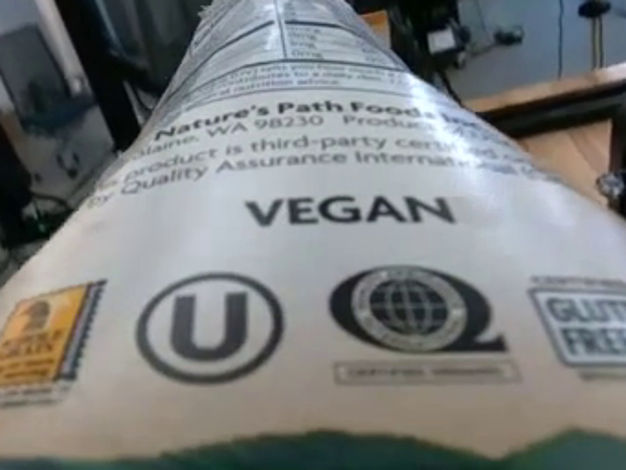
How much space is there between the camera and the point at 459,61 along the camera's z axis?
4.013 m

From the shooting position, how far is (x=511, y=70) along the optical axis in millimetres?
3623

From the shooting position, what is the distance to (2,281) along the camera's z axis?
280.1 cm

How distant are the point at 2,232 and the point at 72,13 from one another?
0.373m

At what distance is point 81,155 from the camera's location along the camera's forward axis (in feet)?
14.012

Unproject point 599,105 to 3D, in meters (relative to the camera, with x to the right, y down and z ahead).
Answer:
(0.342, -0.155, 0.775)

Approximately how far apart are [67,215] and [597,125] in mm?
758

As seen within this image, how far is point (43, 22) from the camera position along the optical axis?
445.2cm

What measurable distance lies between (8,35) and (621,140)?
4.538 meters

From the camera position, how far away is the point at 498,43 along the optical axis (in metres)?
4.125

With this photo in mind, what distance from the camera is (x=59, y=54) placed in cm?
434.4

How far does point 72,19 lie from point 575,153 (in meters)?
0.623

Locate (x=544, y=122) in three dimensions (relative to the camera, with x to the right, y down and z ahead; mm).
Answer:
(282, -138, 782)

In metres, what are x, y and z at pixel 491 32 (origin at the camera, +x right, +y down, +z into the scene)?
(1.150, -1.329, 4.149)

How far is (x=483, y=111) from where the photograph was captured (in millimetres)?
850

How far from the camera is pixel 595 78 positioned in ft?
2.899
